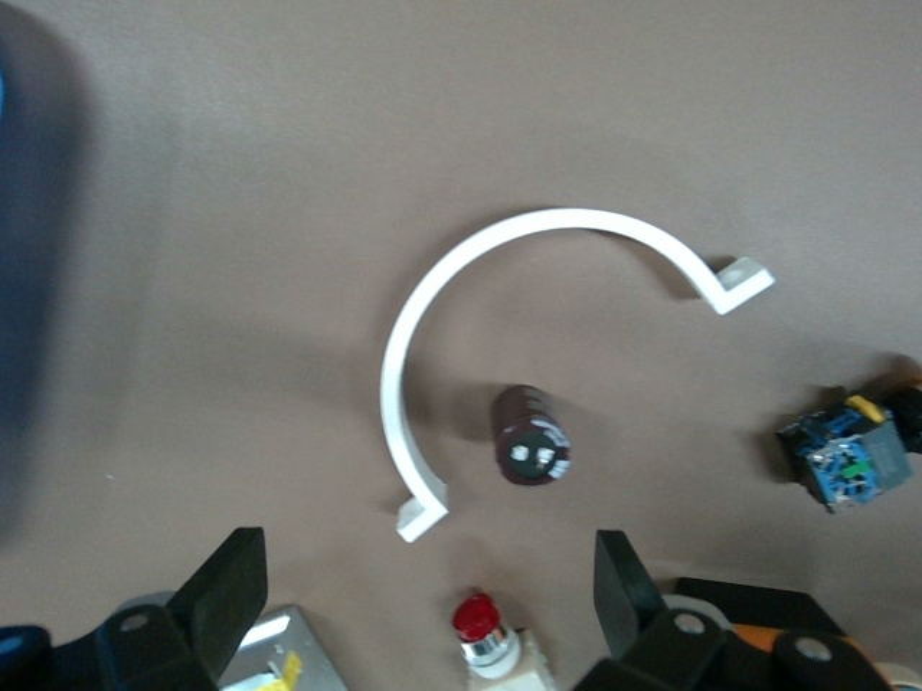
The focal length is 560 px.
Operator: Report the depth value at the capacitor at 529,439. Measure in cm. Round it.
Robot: Its depth is about 22 centimetres.
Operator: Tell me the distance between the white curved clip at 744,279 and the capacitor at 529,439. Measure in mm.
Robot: ~111 millimetres
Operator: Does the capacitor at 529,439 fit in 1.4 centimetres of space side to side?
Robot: nope
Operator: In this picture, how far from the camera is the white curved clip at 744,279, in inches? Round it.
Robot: That's 9 inches.
